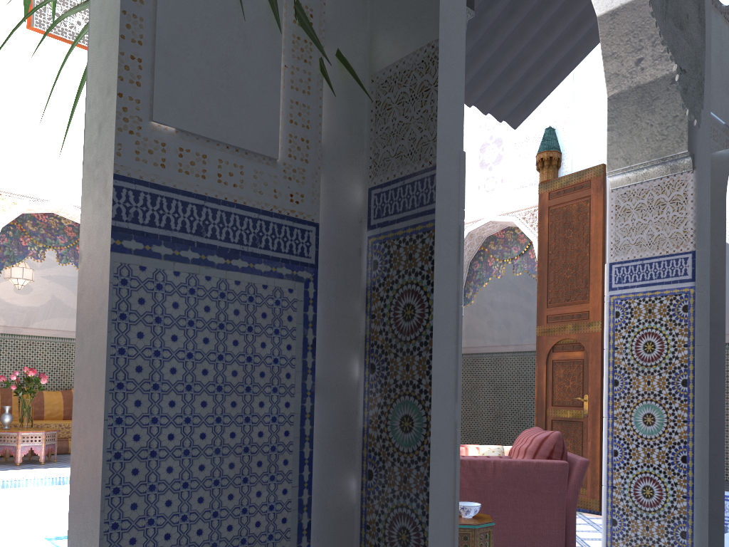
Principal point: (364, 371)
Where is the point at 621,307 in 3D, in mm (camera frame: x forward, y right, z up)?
(2066, 850, 214)

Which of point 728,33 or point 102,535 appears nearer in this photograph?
point 102,535

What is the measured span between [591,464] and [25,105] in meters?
5.29

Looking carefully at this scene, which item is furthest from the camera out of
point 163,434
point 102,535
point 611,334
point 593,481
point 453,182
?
point 593,481

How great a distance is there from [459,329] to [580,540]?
3.01m

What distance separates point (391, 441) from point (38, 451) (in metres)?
5.55

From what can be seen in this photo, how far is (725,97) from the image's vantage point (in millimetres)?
2779

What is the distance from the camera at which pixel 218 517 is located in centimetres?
115

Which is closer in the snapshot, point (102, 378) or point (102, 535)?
point (102, 378)

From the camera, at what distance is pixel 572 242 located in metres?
4.66

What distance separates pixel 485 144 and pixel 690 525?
4.33 meters

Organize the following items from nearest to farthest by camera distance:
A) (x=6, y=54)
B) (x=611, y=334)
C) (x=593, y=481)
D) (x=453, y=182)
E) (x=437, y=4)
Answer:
(x=453, y=182), (x=437, y=4), (x=611, y=334), (x=593, y=481), (x=6, y=54)

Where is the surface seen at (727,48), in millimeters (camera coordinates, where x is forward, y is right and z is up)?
(2800, 1629, 1451)

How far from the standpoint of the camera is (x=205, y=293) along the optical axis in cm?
114

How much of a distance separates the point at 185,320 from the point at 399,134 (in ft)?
2.00

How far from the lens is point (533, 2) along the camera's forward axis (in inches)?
93.7

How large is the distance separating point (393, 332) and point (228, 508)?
0.49m

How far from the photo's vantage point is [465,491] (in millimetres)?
3021

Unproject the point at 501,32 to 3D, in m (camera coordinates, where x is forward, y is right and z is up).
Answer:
(2.47, 0.54, 1.34)

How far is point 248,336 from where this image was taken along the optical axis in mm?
1198

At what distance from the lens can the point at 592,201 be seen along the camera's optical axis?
453cm

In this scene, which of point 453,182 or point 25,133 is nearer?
point 453,182

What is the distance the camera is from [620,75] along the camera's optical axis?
80.7 inches
